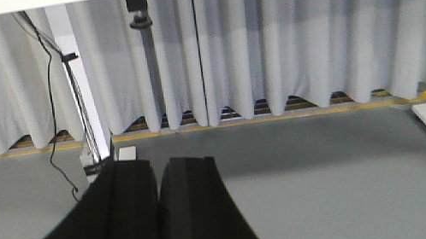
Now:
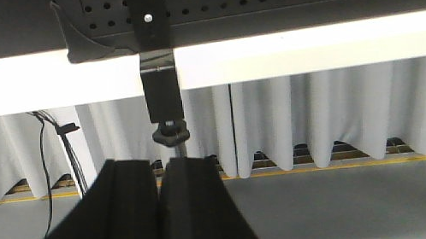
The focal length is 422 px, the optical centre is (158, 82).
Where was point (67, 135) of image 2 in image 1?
[69, 62]
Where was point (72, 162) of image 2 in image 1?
[73, 86]
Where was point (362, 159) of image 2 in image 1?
[311, 108]
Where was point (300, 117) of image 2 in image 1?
[259, 74]
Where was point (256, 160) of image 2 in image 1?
[224, 113]
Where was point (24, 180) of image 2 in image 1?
[27, 136]
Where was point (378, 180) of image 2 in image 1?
[323, 124]
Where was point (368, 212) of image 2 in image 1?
[313, 147]
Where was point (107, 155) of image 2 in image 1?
[98, 111]
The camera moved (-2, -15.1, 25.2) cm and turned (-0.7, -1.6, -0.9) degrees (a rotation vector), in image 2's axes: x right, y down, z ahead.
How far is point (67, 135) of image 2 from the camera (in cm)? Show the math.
Same point in image 1: (69, 62)
Lens distortion: small
Corrected for the turn = (69, 62) rotated by (0.7, 1.6, 0.9) degrees = (82, 56)
Parallax in y = 56 - 135 = -79 px
Pixels from centre = 56 - 82 = -26 px
Depth = (focal length · move down - pixels from centre · move ahead) / parallax = (422 · (-15.1) - (-26) · 25.2) / (-79) = (-6372.2 - (-655.2)) / (-79) = -5717 / (-79) = 72.4 cm
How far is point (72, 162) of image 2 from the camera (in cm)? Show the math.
Same point in image 1: (73, 86)
Lens distortion: small
Corrected for the turn = (73, 86) rotated by (0.7, 1.6, 0.9) degrees = (85, 80)
Parallax in y = 80 - 162 = -82 px
Pixels from centre = 80 - 82 = -2 px
Depth = (focal length · move down - pixels from centre · move ahead) / parallax = (422 · (-15.1) - (-2) · 25.2) / (-82) = (-6372.2 - (-50.4)) / (-82) = -6321.8 / (-82) = 77.1 cm
